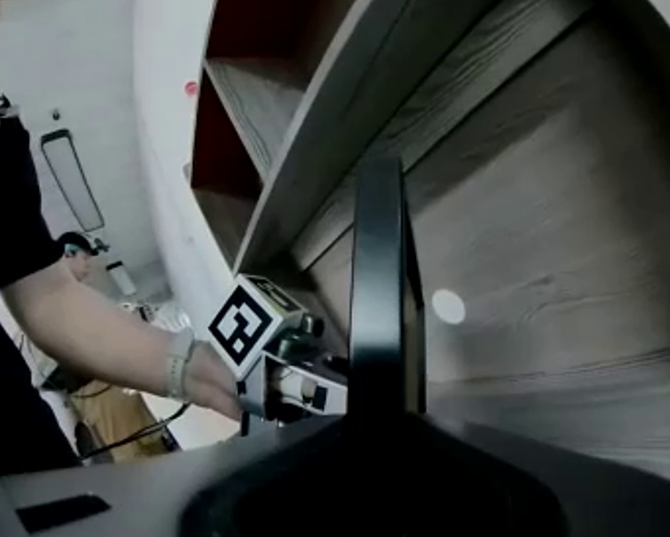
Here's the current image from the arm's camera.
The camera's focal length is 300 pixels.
What's the range from the camera to pixel (448,124)? Report lengths in inches. Use a full sentence. -> From where the picture was taken, pixel (448,124) is about 10.3 inches away.
Say the depth of pixel (486,355). Report lengths in inches. Use a full sentence. -> Pixel (486,355) sits 13.2 inches from the camera.
Is pixel (397,4) at a shallower depth than pixel (340,235)? Yes or no? -> Yes
Estimate depth: pixel (315,140). Report lengths in inches. Use a full sentence. -> In this image, the depth of pixel (315,140) is roughly 10.8 inches.
Tell me the distance between pixel (448,124) and pixel (397,4). Report lengths in inches. Use a full sentence. -> Pixel (448,124) and pixel (397,4) are 5.3 inches apart.
How far apart, point to point, are pixel (466,382) and pixel (486,355)? Report lengths in inches. Use a full sentence. -> The segment joining pixel (466,382) and pixel (486,355) has a length of 2.7 inches.
What is the distance between the camera and pixel (120,162)? Report lengths in inches. Use a full sentence. -> Relative to the camera, pixel (120,162) sits at a depth of 91.5 inches.
